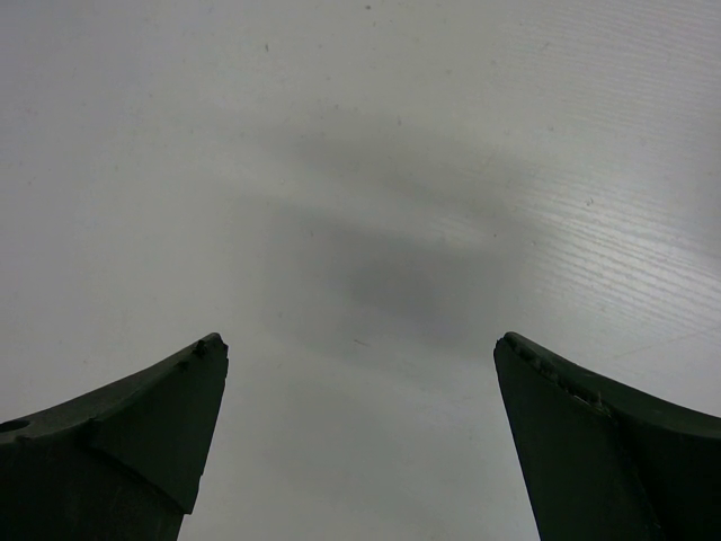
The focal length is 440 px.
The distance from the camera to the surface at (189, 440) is 115 millimetres.
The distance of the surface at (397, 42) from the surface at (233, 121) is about 125 millimetres.
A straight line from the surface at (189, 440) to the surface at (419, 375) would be 201 millimetres long.
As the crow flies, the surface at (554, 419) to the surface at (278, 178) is 251 millimetres.
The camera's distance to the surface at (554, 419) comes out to 103 millimetres.
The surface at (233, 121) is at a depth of 312 millimetres.
